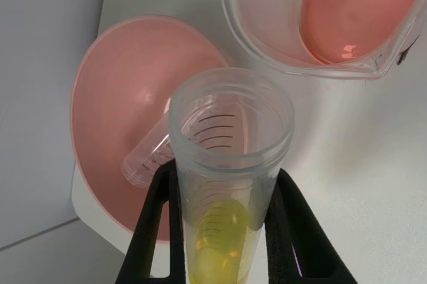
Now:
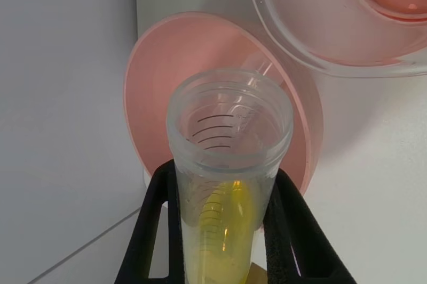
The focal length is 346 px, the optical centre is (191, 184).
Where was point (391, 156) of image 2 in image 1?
[315, 187]
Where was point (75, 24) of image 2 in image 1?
[37, 15]
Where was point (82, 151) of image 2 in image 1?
[15, 145]
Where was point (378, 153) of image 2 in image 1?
[304, 183]
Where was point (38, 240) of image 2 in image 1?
out of view
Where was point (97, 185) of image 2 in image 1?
[22, 187]
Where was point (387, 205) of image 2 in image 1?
hidden
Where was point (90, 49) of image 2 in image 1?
[47, 44]
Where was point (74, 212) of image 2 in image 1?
out of view
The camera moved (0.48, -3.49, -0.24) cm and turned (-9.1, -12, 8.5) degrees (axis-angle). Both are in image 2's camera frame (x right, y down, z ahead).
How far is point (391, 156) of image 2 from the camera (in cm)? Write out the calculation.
Match in image 1: (315, 187)
Lens distortion: small
Without the rotation = (315, 187) rotated by (9.1, 12, -8.5) degrees = (402, 102)
Parallax in y = 102 - 156 = -54 px
Pixels from centre = 102 - 184 = -82 px
Depth = (focal length * move down - pixels from centre * move ahead) / parallax = (346 * (-3.49) - (-82) * (-0.24)) / (-54) = (-1207.54 - 19.68) / (-54) = -1227.22 / (-54) = 22.7 cm
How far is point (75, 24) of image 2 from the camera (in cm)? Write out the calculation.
Match in image 1: (37, 15)
Lens distortion: small
Without the rotation = (37, 15) rotated by (9.1, 12, -8.5) degrees = (81, -22)
Parallax in y = -22 - 24 = -46 px
Pixels from centre = -22 - 184 = -206 px
Depth = (focal length * move down - pixels from centre * move ahead) / parallax = (346 * (-3.49) - (-206) * (-0.24)) / (-46) = (-1207.54 - 49.44) / (-46) = -1256.98 / (-46) = 27.3 cm
